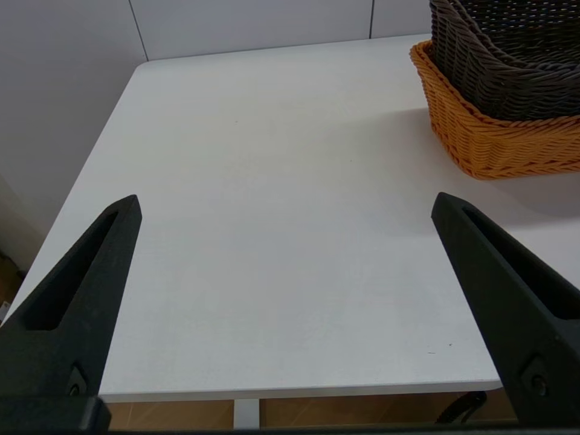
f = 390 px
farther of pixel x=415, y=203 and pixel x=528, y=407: pixel x=415, y=203
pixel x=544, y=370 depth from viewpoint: 7.7 cm
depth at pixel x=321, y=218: 39.6 cm
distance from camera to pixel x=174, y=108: 55.6 cm
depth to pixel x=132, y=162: 47.0 cm
